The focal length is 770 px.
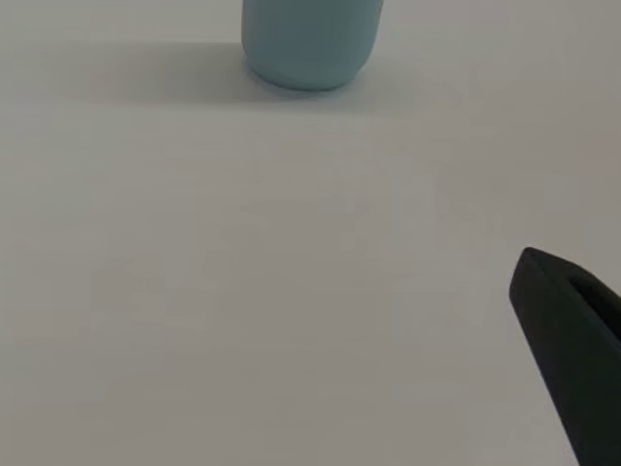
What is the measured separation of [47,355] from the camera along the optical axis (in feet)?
0.82

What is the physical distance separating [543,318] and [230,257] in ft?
0.63

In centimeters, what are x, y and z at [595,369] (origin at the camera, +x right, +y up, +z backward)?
(3.6, -1.8, -10.6)

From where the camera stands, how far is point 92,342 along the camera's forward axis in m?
0.26

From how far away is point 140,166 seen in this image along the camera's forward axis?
0.34 metres

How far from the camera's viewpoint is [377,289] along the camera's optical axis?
0.30m

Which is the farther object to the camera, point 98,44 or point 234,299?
point 98,44

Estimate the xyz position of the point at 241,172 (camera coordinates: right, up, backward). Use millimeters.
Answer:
(-32, 27, -350)

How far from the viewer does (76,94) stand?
1.280 ft

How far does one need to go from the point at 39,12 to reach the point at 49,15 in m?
0.01

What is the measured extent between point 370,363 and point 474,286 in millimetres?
61

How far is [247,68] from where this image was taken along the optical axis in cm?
42.4

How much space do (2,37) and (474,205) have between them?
0.28m

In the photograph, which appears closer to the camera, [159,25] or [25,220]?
[25,220]

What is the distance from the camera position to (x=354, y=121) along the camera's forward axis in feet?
1.29

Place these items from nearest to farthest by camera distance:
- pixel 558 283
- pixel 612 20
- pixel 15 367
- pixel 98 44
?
pixel 558 283, pixel 15 367, pixel 98 44, pixel 612 20

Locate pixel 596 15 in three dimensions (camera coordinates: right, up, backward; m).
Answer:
(0.174, 0.134, -0.531)

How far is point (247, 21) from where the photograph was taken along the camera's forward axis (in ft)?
1.28

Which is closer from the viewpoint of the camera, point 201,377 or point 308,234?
point 201,377

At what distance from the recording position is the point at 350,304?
11.46 inches

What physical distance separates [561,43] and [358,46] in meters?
0.15

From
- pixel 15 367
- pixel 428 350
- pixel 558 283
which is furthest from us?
pixel 428 350

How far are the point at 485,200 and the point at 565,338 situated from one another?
0.802 ft
